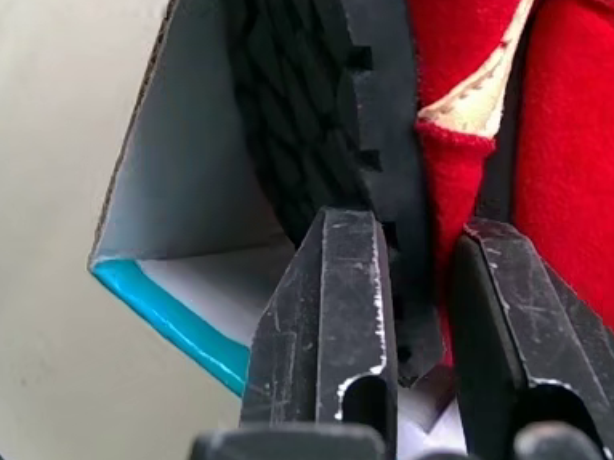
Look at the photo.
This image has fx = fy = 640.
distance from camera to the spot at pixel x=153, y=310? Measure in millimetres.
123 mm

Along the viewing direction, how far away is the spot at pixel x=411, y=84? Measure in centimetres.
8.8 cm

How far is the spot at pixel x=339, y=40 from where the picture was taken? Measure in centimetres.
8.7 cm

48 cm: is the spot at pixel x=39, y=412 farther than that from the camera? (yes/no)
no

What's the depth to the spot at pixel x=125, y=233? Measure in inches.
5.0 in

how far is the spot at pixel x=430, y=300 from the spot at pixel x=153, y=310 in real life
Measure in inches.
2.1 in

